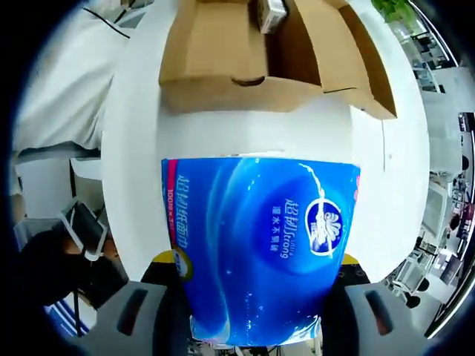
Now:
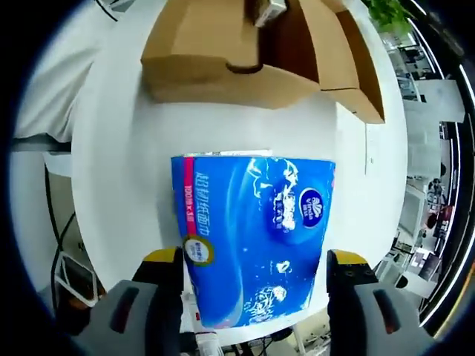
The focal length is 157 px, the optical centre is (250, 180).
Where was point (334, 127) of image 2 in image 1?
[349, 125]
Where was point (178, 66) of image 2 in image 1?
[189, 85]
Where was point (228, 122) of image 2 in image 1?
[243, 128]
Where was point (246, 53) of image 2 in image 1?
[255, 61]
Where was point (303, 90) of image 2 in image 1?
[308, 94]
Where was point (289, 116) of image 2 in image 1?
[302, 118]
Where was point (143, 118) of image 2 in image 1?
[165, 127]
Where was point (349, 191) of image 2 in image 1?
[366, 189]
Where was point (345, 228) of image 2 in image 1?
[363, 227]
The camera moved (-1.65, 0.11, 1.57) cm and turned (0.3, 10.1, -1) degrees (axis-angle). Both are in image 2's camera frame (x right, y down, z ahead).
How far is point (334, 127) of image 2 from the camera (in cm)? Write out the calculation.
Match in image 1: (349, 125)
Lens distortion: too large to triangulate
Depth ≈ 25.2 cm
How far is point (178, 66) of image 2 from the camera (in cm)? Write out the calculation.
Match in image 1: (189, 85)
Lens distortion: too large to triangulate
Depth ≈ 8.2 cm
